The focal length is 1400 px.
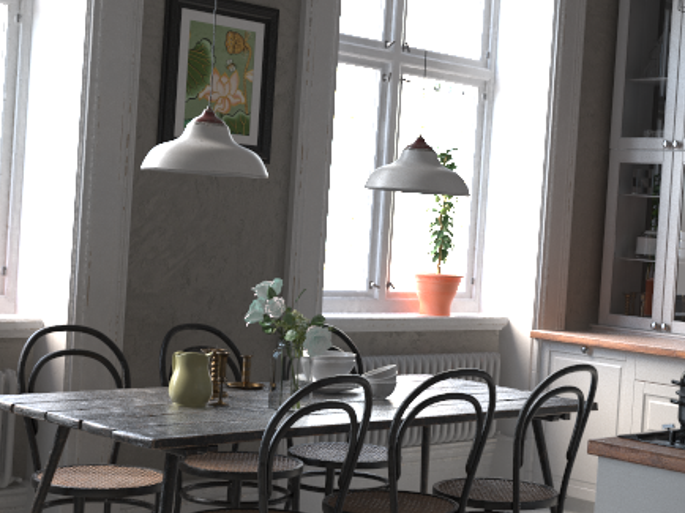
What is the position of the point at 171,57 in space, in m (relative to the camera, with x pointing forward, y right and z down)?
(5.37, -0.63, -0.74)

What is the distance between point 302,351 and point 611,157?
3.10 m

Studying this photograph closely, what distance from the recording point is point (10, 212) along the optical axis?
543cm

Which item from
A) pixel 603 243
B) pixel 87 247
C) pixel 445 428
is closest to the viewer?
pixel 87 247

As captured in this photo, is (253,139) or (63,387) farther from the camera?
(253,139)

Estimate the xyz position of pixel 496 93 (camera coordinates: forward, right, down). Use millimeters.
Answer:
(7055, 776, -824)

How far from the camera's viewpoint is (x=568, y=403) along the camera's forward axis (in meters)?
5.01

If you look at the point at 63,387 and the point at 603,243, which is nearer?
the point at 63,387

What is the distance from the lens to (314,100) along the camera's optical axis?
581cm

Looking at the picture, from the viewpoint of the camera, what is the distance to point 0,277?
5.44 metres

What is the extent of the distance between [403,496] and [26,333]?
156 cm

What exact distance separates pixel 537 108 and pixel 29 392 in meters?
3.05

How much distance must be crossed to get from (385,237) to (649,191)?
135cm

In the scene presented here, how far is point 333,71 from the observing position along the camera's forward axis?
5.87 meters

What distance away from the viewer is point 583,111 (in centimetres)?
698

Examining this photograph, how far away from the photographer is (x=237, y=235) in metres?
5.64

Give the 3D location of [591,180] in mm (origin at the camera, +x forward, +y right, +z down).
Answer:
(7057, 1264, -389)

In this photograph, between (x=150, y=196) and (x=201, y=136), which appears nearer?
(x=201, y=136)

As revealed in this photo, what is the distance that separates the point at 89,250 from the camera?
5186mm

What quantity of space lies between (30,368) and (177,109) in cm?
109

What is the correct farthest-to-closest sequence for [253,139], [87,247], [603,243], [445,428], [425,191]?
[603,243]
[445,428]
[253,139]
[87,247]
[425,191]

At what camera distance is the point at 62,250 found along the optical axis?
205 inches

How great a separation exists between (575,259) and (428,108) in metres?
4.93
